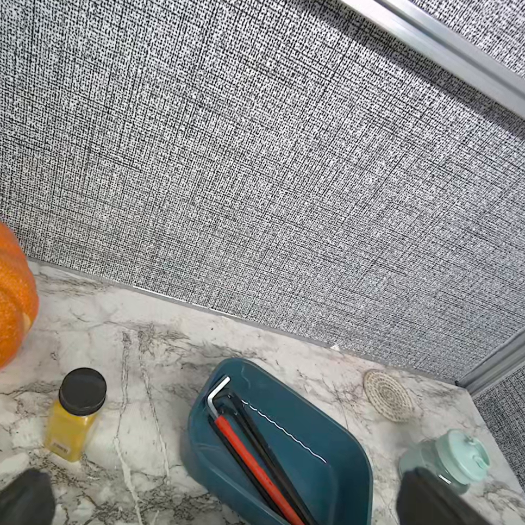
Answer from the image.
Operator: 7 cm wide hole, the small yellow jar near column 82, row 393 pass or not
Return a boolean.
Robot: true
